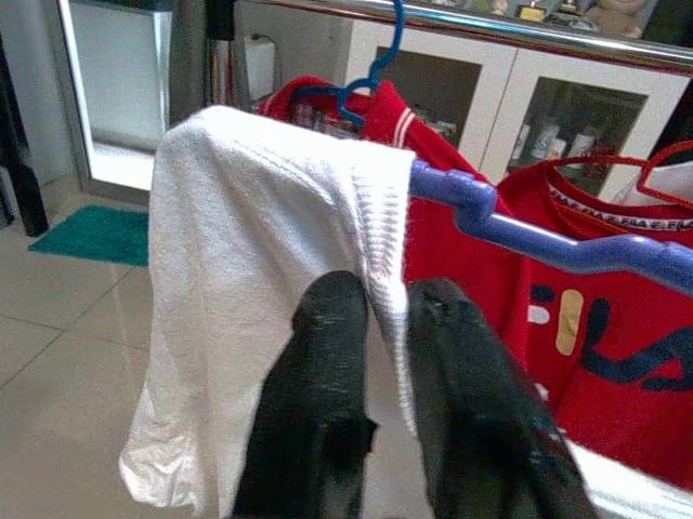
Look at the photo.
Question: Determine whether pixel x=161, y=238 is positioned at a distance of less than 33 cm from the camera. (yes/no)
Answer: yes

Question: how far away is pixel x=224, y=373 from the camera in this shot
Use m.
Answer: 0.161 m

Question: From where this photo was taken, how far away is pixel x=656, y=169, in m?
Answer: 0.449 m

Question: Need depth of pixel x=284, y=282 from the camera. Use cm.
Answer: 12.8 cm

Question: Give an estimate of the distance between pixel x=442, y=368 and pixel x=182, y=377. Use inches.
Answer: 5.7 in

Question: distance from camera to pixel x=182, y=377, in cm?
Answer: 18.1 cm

